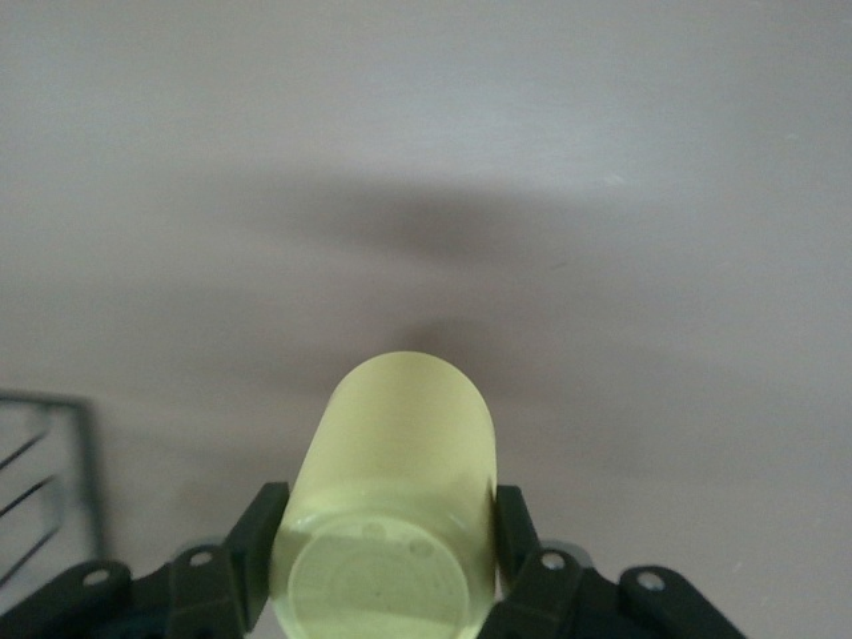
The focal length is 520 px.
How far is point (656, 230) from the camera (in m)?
0.279
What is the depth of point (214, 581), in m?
0.106
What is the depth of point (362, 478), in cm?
12.4
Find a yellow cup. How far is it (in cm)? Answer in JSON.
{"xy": [382, 553], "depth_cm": 11.9}
